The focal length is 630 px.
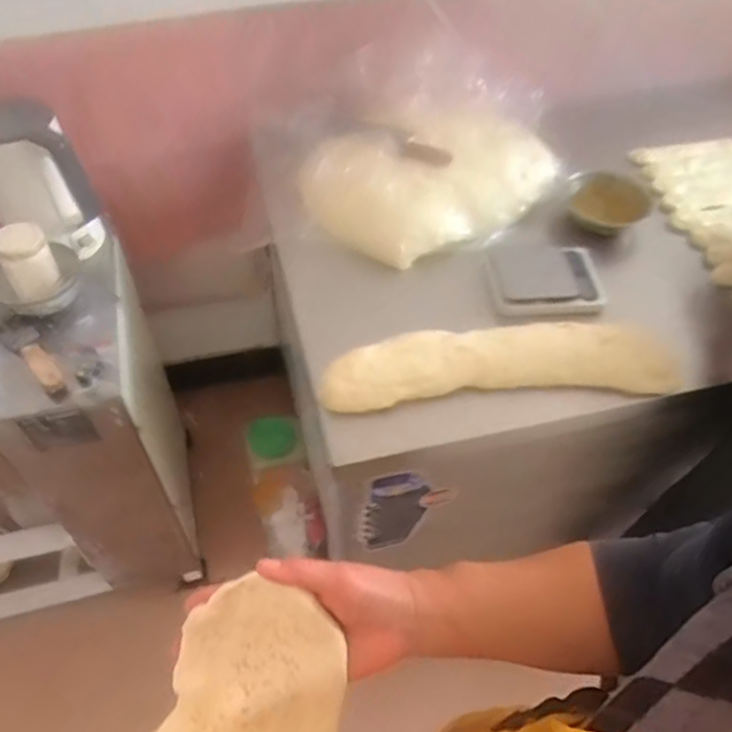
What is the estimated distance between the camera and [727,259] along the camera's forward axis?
0.970 m

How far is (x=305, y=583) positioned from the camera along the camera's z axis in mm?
450

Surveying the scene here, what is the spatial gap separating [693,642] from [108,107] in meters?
1.331

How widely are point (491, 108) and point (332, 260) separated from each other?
1.528ft

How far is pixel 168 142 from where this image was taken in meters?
1.328

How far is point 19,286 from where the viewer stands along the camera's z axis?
96.5cm

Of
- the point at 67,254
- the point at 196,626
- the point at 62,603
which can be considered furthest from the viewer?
the point at 62,603

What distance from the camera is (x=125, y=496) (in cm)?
116.5

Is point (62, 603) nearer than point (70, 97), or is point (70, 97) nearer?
point (70, 97)

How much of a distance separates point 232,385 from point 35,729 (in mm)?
935

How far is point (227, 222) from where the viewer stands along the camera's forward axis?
1.454 metres

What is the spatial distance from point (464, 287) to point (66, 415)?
66.2 cm

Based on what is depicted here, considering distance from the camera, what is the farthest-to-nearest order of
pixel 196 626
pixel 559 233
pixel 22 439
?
pixel 559 233 → pixel 22 439 → pixel 196 626

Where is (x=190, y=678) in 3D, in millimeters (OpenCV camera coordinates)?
(-134, 239, 481)

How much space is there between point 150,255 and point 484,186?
782 millimetres

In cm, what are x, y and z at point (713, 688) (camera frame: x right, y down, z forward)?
(14.2, 13.2, 25.8)

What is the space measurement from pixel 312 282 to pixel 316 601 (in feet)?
2.717

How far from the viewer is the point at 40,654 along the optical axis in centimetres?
155.0

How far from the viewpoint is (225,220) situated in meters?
1.450

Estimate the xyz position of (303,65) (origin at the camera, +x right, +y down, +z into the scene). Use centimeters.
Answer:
(-12.3, -59.3, 124.2)

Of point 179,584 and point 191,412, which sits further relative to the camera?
point 191,412

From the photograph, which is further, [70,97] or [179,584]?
[179,584]

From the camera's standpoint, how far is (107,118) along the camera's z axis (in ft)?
4.139
